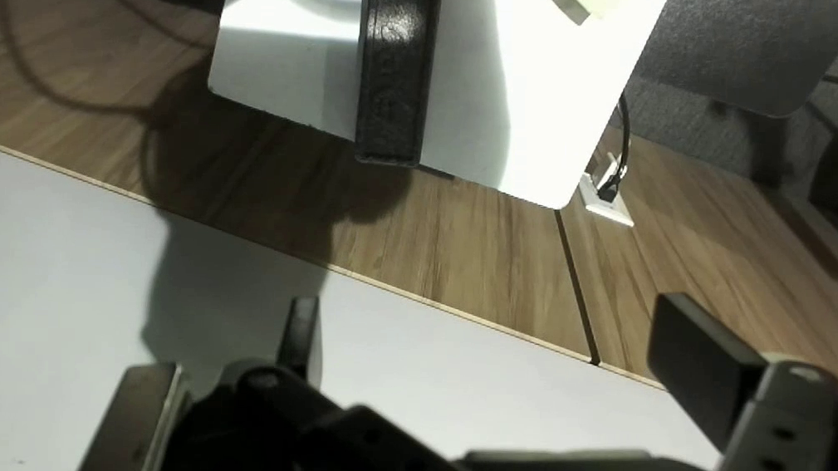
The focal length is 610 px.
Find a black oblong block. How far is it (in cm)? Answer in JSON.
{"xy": [400, 4], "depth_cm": 44.1}
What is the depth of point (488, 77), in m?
0.46
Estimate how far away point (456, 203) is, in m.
0.84
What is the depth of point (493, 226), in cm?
82.0
